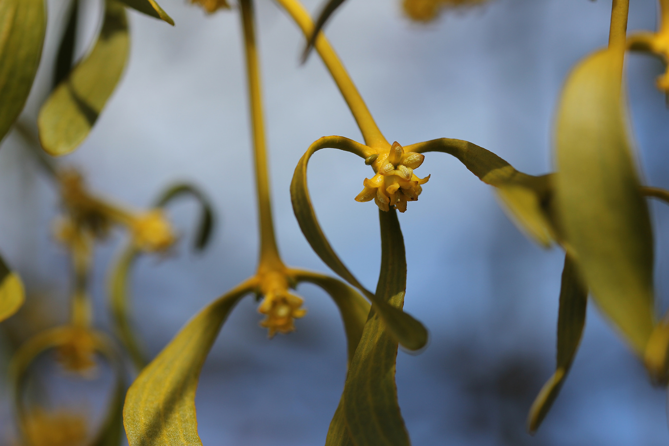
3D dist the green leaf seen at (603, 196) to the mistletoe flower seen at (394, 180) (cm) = 4
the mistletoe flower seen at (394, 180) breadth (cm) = 1
